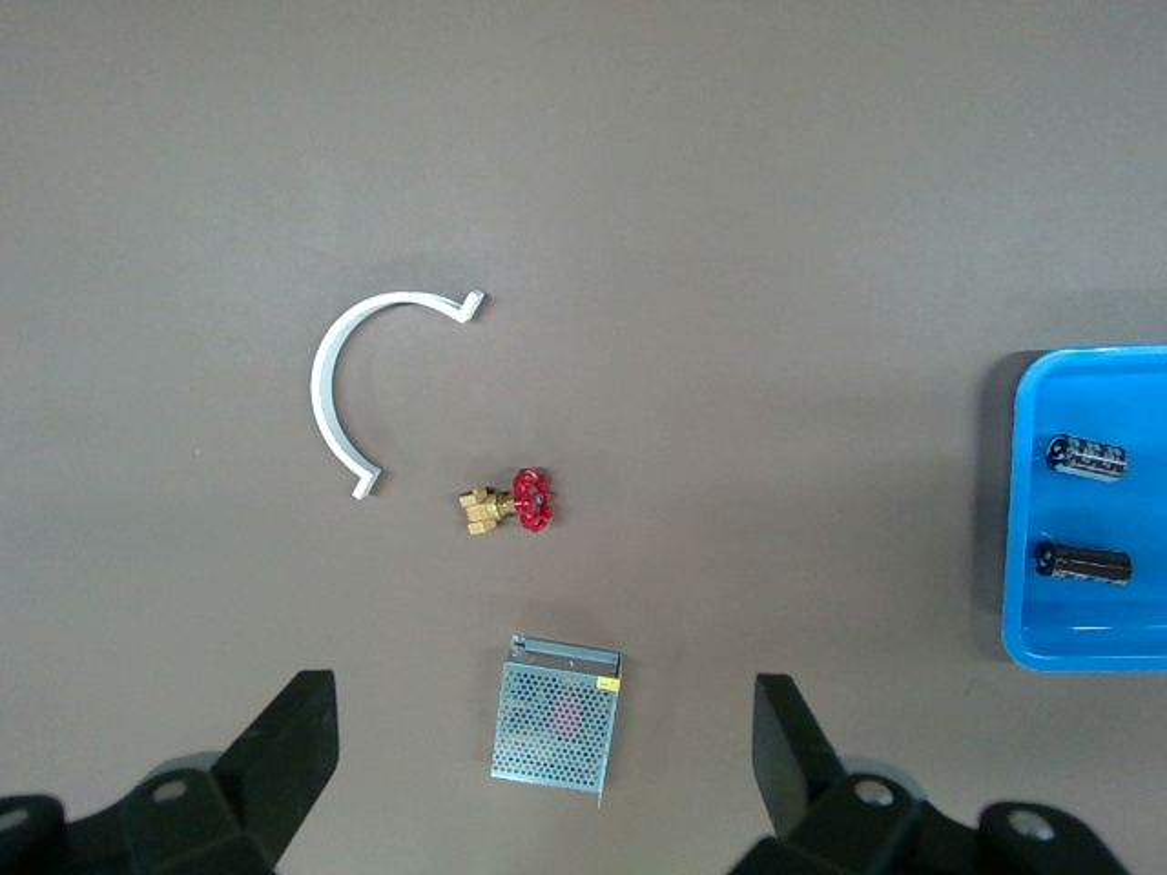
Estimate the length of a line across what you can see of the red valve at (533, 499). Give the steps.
Actual size ≈ 5.0 cm
Edges: (533, 469), (533, 531)
Size in pixels = 531 - 469 = 62 px
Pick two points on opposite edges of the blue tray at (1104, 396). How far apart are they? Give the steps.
Actual size ≈ 26.2 cm
Edges: (1084, 349), (1084, 669)
Size in pixels = 669 - 349 = 320 px
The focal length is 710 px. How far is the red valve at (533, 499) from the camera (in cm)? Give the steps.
Distance from the camera = focal length × actual size / size in pixels = 710 × 5.0 / 62 = 57.3 cm
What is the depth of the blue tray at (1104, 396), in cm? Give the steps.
Distance from the camera = focal length × actual size / size in pixels = 710 × 26.2 / 320 = 58.1 cm
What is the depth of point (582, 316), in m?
0.579
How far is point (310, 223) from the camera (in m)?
0.579
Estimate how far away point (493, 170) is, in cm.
56.4
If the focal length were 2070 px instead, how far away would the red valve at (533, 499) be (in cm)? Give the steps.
Distance from the camera = focal length × actual size / size in pixels = 2070 × 5.0 / 62 = 166.9 cm
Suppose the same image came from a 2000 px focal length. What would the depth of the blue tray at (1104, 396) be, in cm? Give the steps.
Distance from the camera = focal length × actual size / size in pixels = 2000 × 26.2 / 320 = 163.8 cm
